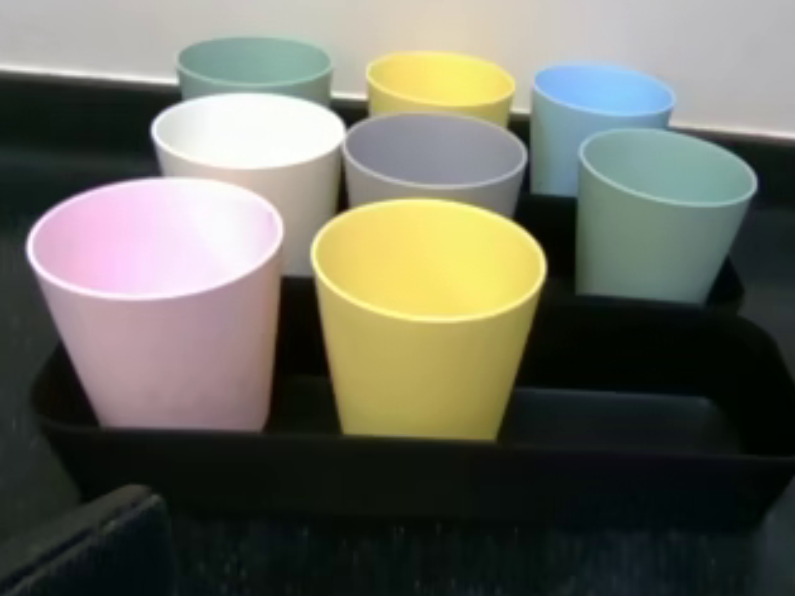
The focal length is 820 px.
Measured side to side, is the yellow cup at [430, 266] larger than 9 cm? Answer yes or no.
no

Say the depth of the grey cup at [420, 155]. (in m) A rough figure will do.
0.36 m

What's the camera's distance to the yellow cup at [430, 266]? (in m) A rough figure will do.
0.29 m

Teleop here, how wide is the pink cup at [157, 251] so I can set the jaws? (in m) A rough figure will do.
0.07 m

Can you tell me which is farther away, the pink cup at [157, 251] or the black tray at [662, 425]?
the black tray

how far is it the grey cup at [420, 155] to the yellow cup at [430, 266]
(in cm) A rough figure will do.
9 cm

